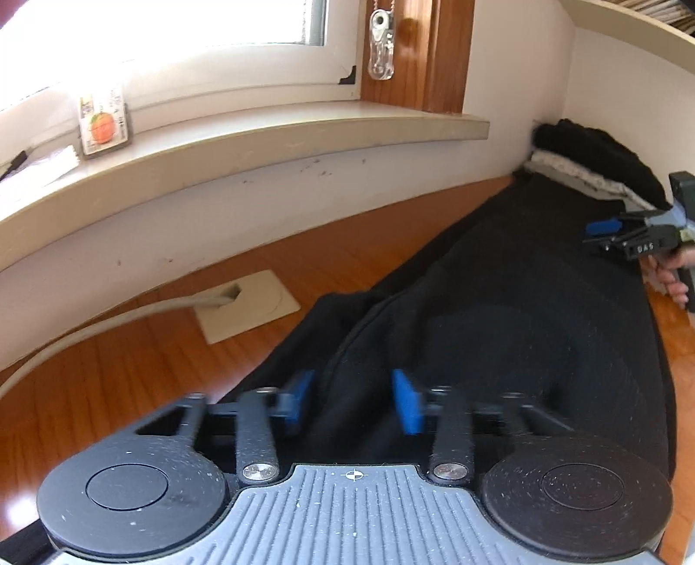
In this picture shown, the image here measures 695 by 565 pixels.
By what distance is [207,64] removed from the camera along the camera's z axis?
0.238m

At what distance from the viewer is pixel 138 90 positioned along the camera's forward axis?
204mm

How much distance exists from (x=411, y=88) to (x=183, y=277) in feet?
1.050

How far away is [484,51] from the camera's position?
1.198ft

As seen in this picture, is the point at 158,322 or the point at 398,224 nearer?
the point at 158,322

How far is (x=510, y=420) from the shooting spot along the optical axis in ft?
0.258

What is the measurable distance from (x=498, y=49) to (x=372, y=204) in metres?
0.373

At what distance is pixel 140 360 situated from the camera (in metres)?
0.178

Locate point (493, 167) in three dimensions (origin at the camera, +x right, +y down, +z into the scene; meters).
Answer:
(0.251, -0.237, 0.525)

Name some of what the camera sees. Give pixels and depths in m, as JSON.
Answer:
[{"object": "counter", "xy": [131, 370], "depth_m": 0.172}, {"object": "garment", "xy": [512, 313], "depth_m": 0.204}]

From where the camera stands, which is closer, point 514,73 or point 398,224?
point 398,224

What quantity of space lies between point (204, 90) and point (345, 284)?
24.2cm

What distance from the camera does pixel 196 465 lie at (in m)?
0.059

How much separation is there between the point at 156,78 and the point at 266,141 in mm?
160

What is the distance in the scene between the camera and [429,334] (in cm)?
18.8

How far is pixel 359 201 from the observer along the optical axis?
34.9 cm

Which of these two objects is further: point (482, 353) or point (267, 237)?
point (267, 237)

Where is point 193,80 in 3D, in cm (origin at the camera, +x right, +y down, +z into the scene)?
(-15.8, -21.2, 23.8)
